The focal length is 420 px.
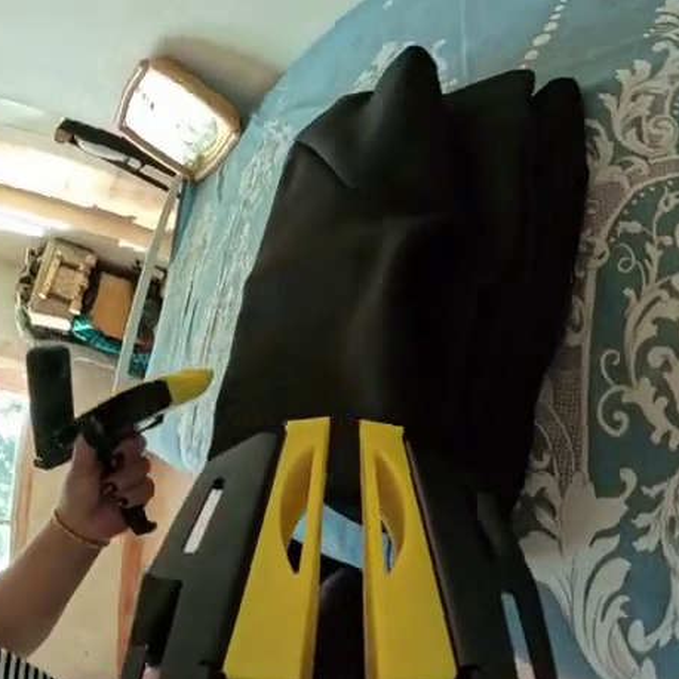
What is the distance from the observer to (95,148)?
150.9 centimetres

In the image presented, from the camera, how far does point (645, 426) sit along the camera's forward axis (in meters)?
0.199

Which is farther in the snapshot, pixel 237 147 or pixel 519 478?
pixel 237 147

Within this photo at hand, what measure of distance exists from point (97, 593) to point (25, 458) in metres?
1.343

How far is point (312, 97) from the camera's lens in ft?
2.767

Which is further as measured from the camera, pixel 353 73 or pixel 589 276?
pixel 353 73

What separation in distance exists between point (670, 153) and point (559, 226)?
0.360ft

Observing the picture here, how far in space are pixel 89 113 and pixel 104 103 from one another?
11.2 centimetres

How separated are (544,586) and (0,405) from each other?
3982mm

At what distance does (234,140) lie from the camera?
1.244 meters

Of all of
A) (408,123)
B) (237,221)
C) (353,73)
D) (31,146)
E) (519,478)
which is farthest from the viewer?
(31,146)

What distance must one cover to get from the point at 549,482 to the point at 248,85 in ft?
4.363

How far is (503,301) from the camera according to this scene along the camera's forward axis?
24.6 cm

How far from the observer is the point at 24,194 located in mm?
2100

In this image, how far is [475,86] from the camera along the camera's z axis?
1.166ft

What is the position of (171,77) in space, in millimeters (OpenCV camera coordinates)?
(-482, -797, 1081)

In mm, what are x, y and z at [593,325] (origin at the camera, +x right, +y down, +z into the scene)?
(167, -16, 249)

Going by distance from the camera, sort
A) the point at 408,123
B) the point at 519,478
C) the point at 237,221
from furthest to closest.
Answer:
the point at 237,221, the point at 408,123, the point at 519,478

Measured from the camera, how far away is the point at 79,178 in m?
1.966

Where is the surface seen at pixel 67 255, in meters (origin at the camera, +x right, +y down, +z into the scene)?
(-1.801, -0.645, 2.478)

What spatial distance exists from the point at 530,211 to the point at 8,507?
420.5 cm

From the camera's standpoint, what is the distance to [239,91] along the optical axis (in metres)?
1.185

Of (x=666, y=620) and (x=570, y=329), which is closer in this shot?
(x=666, y=620)
